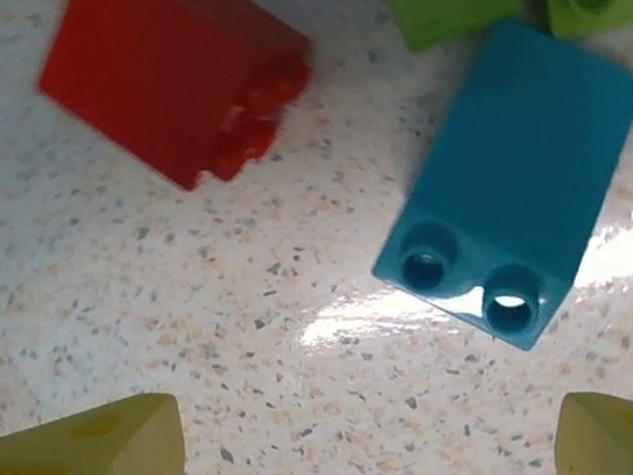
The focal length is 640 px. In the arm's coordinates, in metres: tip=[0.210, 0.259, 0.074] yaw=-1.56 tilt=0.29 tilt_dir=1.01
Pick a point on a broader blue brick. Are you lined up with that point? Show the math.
Broader blue brick: pixel (493, 231)
Where the gripper would land: (432, 254)
Offset right in the image ≈ 0.015 m
Offset up in the image ≈ 0.021 m
Image right, in the arm's axes = (cos(yaw), sin(yaw)) = (cos(-1.56), sin(-1.56)) = (0.011, -1.000)
Image up, in the arm's axes = (-sin(yaw), cos(yaw)) = (1.000, 0.011)
Move = offset right × image right + offset up × image up = 0.015 × (0.011, -1.000) + 0.021 × (1.000, 0.011) = (0.021, -0.015) m
Target = tip + move = (0.210, 0.259) + (0.021, -0.015) = (0.231, 0.244) m
Length of the move = √(0.021² + (-0.015)²) = 0.026 m
Lined up (within 0.02 m)? 0.026 ≥ 0.02, so no
